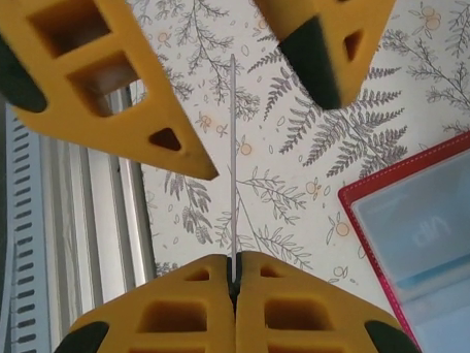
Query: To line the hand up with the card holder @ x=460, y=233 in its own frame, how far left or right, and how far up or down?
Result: It's 13.1 cm to the right and 8.7 cm down.
